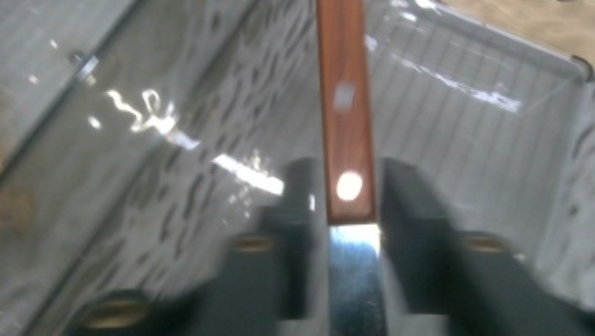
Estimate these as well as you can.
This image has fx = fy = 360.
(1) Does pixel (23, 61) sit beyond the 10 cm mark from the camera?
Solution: Yes
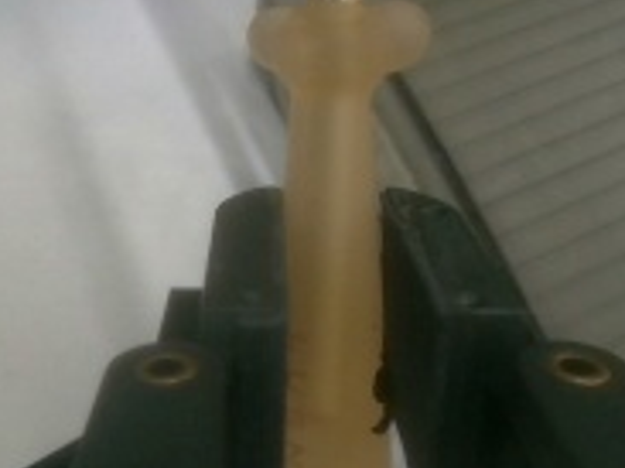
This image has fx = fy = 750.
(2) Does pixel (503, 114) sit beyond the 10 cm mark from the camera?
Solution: Yes
